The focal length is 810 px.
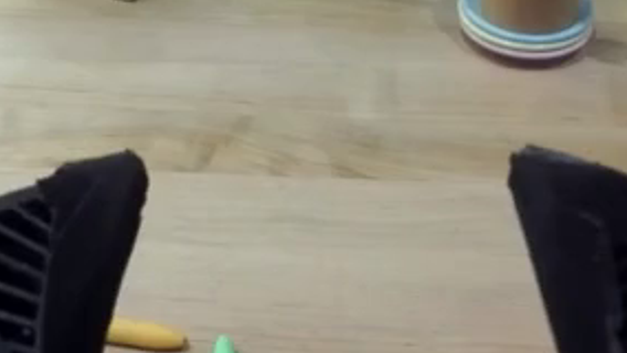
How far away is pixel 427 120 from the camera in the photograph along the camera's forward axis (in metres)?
0.433

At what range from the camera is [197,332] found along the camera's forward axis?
13.46 inches

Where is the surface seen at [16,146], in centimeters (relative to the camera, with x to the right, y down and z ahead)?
(-15.6, -1.6, 42.5)

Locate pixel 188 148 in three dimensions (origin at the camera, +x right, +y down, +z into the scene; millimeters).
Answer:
(-65, -15, 421)

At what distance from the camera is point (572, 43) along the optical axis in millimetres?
454

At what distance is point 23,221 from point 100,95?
12.21 inches

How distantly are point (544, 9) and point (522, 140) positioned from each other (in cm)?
8.0

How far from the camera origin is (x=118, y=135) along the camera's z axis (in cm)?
42.9

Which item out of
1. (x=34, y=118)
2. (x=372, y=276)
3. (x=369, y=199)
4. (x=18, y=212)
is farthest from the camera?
(x=34, y=118)

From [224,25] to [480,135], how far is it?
0.180 metres

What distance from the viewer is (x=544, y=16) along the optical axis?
1.467 ft

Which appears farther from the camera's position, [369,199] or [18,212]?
[369,199]

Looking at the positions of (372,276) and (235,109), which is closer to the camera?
(372,276)

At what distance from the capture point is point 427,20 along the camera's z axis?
50.0cm

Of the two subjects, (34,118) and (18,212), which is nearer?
(18,212)

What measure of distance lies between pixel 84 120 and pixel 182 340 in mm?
160

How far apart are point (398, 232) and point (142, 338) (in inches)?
4.86

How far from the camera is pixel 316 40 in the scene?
19.24 inches

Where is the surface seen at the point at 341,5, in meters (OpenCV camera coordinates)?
(0.018, -0.111, 0.514)

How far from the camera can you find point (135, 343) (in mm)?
335

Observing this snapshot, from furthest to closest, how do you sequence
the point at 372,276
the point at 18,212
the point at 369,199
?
the point at 369,199
the point at 372,276
the point at 18,212

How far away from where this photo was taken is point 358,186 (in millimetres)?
400

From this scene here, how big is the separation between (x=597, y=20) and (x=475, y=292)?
0.758 ft
